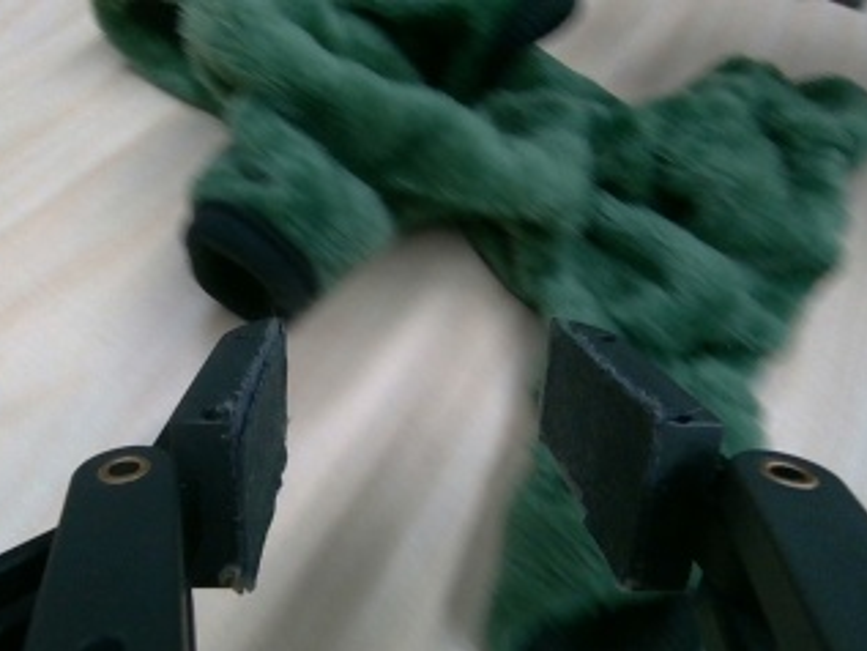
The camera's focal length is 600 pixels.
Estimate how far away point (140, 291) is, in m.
0.17
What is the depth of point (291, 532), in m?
0.14
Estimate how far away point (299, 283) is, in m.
0.14
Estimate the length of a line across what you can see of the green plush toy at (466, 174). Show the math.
Real size ≈ 21.8 cm
Endpoints: (169, 92), (822, 273)
Size in pixels = √((822 − 169)² + (273 − 92)²) = 678 px
